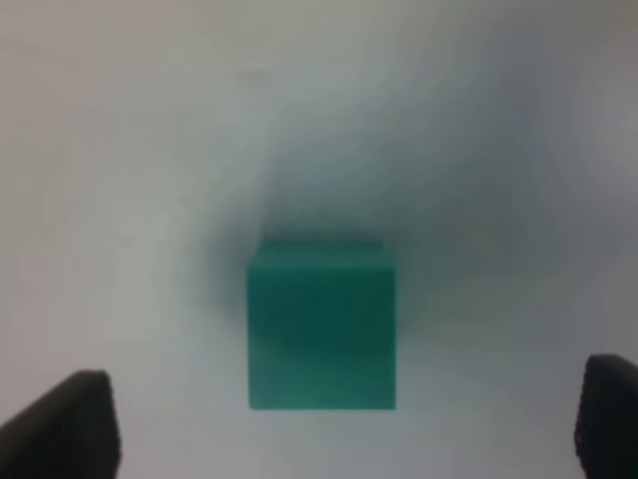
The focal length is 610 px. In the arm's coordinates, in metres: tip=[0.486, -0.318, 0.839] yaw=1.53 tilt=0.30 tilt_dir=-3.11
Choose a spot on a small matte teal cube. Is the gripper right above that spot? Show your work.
Small matte teal cube: at (321, 330)
Where the gripper would land: (329, 348)
Offset right in the image ≈ -0.002 m
Offset up in the image ≈ 0.005 m
Image right, in the arm's axes = (cos(yaw), sin(yaw)) = (cos(1.53), sin(1.53)) = (0.041, 0.999)
Image up, in the arm's axes = (-sin(yaw), cos(yaw)) = (-0.999, 0.041)
Move = offset right × image right + offset up × image up = -0.002 × (0.041, 0.999) + 0.005 × (-0.999, 0.041) = (-0.005, -0.002) m
New position = tip + move = (0.486, -0.318) + (-0.005, -0.002) = (0.481, -0.320) m
Length of the move = √((-0.005)² + (-0.002)²) = 0.005 m
Lined up (within 0.02 m)? 0.005 < 0.02, so yes
